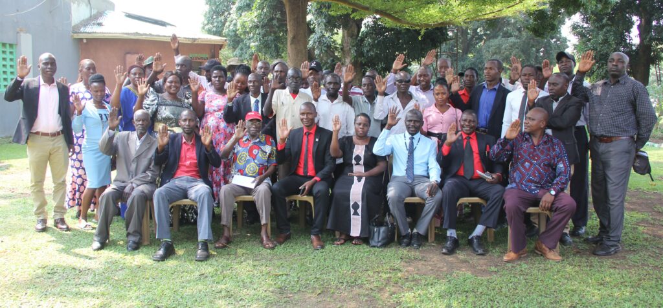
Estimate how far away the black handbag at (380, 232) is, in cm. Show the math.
Edges: (382, 214), (382, 247)
True size: about 35.9 cm
Size in the image = 247 - 214 = 33 px
Focal length: about 510 px
Depth = focal length * true size / size in the image = 510 * 35.9 / 33 = 554.8 cm
